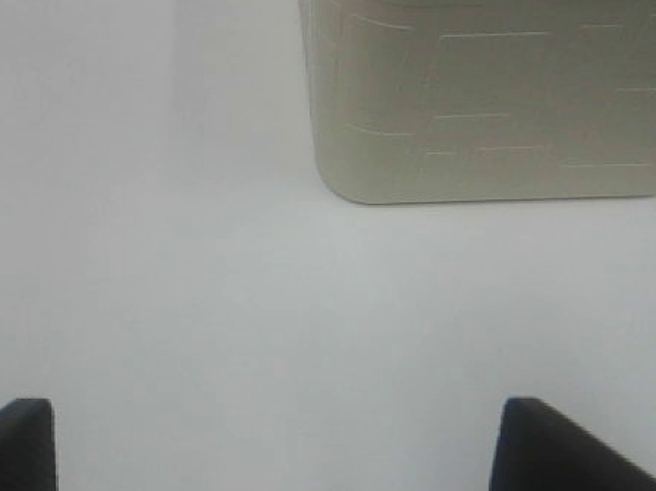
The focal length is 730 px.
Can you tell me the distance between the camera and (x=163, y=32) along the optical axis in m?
0.49

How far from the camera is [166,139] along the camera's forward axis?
435mm

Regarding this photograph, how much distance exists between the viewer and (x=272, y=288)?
15.13 inches

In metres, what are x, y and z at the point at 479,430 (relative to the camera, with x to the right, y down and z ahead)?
(0.071, 0.087, 0.351)

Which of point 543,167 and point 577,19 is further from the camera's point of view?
point 543,167

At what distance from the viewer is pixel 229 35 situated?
0.49m

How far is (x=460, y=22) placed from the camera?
305 millimetres

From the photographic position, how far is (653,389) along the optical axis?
1.218 ft

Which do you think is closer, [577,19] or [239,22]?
[577,19]

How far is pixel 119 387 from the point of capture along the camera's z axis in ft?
1.13

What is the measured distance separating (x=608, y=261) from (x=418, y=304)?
11.0 cm

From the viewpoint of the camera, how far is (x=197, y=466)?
327mm

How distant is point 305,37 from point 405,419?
240 millimetres

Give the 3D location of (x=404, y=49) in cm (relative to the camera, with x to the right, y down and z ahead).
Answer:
(3.2, -8.3, 31.7)

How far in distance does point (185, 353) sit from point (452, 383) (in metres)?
0.13

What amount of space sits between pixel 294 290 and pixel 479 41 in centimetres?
15.2

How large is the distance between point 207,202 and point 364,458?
0.17 m

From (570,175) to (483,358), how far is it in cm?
11.3

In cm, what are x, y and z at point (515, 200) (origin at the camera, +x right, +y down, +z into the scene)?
(10.7, -2.6, 43.1)

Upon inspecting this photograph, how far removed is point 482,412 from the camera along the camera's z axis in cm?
35.6
